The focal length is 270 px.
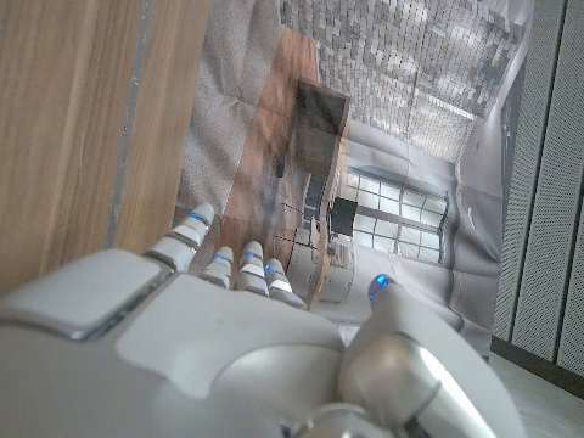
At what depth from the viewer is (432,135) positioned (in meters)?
0.663

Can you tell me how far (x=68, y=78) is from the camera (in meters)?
0.173

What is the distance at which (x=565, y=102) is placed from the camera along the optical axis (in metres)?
1.253

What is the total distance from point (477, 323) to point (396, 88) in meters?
0.600

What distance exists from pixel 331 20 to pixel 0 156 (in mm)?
641

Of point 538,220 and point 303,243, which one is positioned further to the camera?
point 538,220

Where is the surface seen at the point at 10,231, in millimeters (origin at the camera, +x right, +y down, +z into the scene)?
(-145, 6, 148)

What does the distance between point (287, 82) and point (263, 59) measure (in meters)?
0.063

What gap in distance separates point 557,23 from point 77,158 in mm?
2132

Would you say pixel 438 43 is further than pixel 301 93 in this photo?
Yes

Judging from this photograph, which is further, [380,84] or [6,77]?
[380,84]

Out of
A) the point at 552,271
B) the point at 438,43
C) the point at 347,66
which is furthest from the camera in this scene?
the point at 552,271

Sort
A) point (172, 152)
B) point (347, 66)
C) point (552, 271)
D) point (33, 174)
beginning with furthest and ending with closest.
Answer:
point (552, 271), point (347, 66), point (172, 152), point (33, 174)

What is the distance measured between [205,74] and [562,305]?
5.243 ft

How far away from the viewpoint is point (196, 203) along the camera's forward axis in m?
0.521

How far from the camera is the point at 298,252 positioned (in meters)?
0.551

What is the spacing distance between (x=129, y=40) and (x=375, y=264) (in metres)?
0.547

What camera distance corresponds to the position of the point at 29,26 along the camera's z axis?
5.50 inches

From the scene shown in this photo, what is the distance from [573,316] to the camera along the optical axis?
107.3 centimetres

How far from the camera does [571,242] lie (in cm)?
112.7

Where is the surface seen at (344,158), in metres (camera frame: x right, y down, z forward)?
(0.122, -0.125, 0.606)

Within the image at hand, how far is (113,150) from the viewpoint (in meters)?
0.243

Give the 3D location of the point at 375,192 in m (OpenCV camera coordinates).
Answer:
(0.197, -0.056, 0.623)
